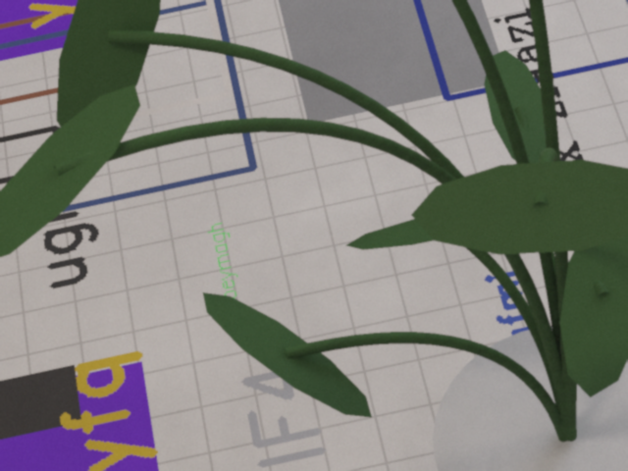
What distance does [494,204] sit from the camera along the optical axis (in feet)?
1.705

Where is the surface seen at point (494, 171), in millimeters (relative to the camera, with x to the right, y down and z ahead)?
(47, -17, 522)

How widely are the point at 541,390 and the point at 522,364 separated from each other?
0.051m

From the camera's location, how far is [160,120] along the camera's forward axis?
38.24 inches

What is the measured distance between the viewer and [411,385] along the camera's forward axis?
858mm

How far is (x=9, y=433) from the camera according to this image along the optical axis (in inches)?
34.12

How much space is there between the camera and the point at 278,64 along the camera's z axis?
1.927 ft

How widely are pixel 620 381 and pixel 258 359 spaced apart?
0.162m

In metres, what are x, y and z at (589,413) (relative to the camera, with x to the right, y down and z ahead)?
(0.100, 0.065, 0.732)

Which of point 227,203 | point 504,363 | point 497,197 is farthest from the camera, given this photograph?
point 227,203

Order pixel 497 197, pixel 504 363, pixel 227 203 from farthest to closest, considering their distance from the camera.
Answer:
pixel 227 203 → pixel 504 363 → pixel 497 197

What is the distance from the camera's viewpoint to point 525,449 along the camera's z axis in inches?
28.57

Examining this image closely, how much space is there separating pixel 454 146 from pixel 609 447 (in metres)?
0.250

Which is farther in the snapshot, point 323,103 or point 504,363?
point 323,103

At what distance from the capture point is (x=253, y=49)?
586mm

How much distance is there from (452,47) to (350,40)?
0.051 meters

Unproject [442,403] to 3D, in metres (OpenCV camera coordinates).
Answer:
(0.047, 0.062, 0.742)

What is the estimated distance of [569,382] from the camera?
2.274ft

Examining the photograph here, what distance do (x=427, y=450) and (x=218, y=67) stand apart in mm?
248

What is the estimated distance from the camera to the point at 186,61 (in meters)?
0.994

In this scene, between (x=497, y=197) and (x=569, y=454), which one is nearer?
(x=497, y=197)

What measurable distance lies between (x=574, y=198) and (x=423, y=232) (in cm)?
17.9

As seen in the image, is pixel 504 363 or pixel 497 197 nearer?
pixel 497 197
